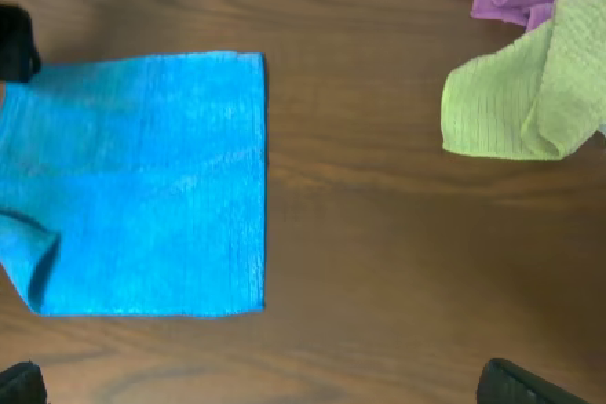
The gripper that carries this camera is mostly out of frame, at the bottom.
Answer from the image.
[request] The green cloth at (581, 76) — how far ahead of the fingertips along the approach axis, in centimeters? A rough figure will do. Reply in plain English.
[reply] Measured along the approach axis, the fingertips are short of the green cloth at (581, 76) by 32 centimeters.
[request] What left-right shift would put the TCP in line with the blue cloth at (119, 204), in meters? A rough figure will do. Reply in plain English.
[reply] With respect to the gripper tips, the lateral displacement of the blue cloth at (119, 204) is 0.14 meters left.
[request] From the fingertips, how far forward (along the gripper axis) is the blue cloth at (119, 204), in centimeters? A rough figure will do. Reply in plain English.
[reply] In the gripper's forward direction, the gap from the tips to the blue cloth at (119, 204) measures 34 centimeters.
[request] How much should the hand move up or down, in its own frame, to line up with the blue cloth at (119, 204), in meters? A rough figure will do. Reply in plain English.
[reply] The up/down move of the end effector in its own frame that lines it up with the blue cloth at (119, 204) is 0.09 meters down.
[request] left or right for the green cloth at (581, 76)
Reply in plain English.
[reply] With respect to the fingers, the green cloth at (581, 76) is located on the right.
